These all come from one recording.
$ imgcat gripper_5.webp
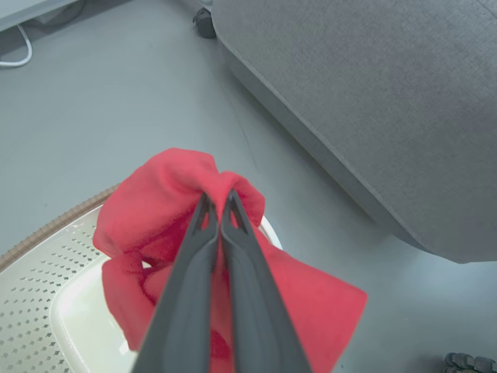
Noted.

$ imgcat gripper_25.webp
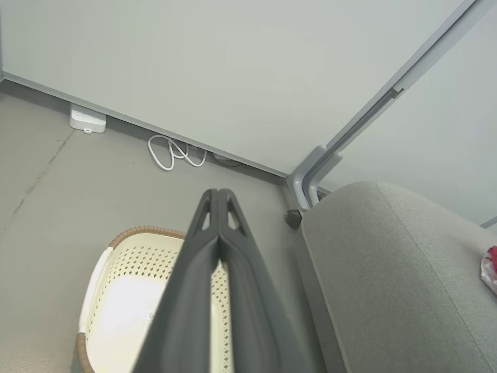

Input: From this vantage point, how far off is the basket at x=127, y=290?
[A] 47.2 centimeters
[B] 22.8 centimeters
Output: A
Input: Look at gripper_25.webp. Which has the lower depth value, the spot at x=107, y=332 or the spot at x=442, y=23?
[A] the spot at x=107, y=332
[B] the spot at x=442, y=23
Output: A
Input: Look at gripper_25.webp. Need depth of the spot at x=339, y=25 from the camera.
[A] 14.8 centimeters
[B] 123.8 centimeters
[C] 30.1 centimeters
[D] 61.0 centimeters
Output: D
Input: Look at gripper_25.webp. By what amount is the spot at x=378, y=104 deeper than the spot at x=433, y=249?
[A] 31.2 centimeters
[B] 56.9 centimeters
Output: A
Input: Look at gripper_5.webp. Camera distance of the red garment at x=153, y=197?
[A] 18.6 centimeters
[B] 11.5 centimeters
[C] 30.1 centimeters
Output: B
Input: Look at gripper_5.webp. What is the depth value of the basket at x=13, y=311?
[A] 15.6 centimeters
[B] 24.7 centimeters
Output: B
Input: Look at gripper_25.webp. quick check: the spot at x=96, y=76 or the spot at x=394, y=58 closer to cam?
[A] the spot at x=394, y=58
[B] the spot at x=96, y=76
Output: B
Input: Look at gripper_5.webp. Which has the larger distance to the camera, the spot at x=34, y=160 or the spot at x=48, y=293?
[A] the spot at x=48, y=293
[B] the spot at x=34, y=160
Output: B
